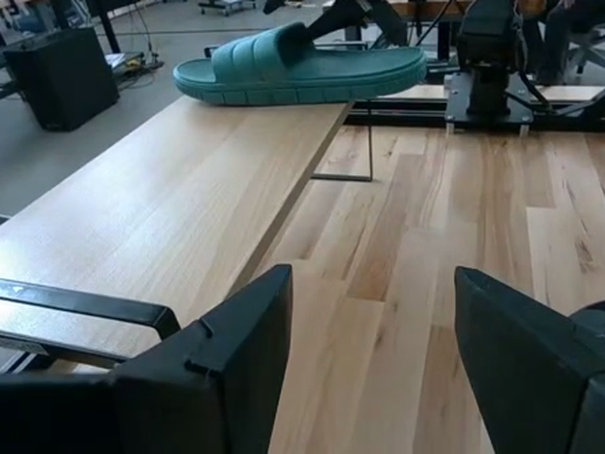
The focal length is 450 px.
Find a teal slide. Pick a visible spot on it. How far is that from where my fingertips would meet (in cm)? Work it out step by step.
Where the fingertips would meet: at (381, 288), depth ≈ 11.0 cm
Teal slide: at (269, 69), depth ≈ 43.1 cm
Ahead = object depth - fingertip depth = 43.1 - 11.0 = 32.1 cm
Right of the fingertips ≈ -7.9 cm
Down from the fingertips ≈ -15.7 cm
Straight-line distance = sqrt(ahead^2 + right^2 + down^2) = sqrt(32.1^2 + (-7.9)^2 + (-15.7)^2) = 36.6 cm
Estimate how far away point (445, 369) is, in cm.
35.9
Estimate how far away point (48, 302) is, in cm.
23.9
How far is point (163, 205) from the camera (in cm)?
32.9
